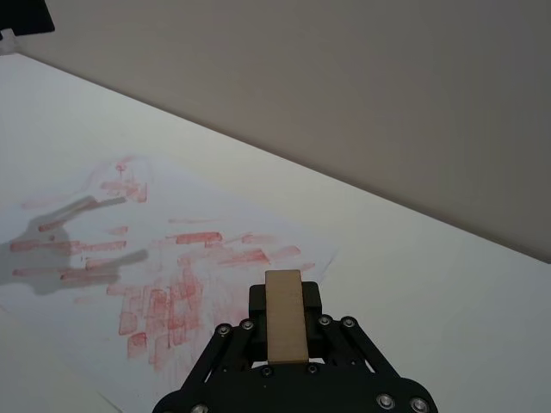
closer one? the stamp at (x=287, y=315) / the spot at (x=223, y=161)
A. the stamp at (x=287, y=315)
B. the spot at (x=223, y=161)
A
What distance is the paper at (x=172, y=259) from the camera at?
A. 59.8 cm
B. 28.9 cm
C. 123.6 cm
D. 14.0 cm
B
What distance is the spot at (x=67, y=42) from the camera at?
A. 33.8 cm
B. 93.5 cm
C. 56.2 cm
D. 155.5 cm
C
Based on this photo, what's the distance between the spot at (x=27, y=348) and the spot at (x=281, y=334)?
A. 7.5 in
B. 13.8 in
A
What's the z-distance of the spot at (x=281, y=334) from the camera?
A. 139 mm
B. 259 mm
A
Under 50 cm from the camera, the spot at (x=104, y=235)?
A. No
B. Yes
B
